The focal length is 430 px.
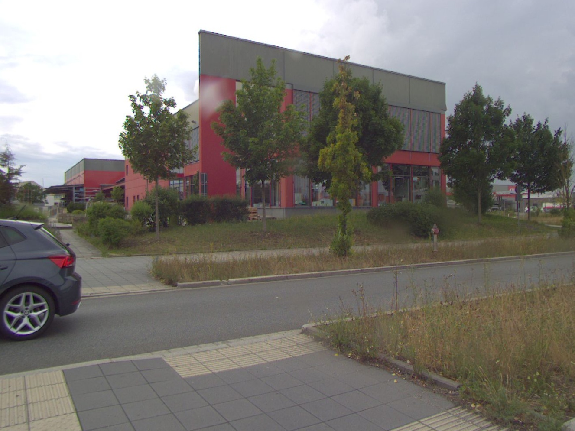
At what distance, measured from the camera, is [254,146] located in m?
17.7

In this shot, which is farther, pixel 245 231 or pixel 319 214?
pixel 319 214

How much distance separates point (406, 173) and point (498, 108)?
897 cm

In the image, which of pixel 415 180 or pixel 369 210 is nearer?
pixel 369 210

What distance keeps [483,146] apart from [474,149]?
0.72 meters

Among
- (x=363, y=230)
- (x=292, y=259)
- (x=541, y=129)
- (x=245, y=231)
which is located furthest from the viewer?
(x=541, y=129)

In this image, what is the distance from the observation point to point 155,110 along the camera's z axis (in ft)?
55.0

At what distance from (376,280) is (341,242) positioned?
12.1 ft

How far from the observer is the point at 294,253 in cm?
1362

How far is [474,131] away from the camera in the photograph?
2891 cm

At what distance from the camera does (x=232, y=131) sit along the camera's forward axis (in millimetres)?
18193

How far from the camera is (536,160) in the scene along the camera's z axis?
33.0 meters

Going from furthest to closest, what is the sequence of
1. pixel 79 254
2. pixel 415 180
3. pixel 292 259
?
pixel 415 180 → pixel 292 259 → pixel 79 254

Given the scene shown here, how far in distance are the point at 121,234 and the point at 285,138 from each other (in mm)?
7759

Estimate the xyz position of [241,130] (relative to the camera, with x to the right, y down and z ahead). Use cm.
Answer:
(-195, -344, 1783)

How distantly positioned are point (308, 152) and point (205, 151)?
745cm

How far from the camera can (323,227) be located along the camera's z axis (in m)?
22.4

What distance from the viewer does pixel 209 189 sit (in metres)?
26.2

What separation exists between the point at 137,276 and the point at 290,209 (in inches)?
778

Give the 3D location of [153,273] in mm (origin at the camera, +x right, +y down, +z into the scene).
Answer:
(-3188, 1325, 9944)

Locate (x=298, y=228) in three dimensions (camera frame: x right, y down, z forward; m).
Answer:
(0.50, 0.64, 21.30)

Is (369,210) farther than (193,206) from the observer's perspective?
Yes

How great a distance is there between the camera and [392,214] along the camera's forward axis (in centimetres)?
2496
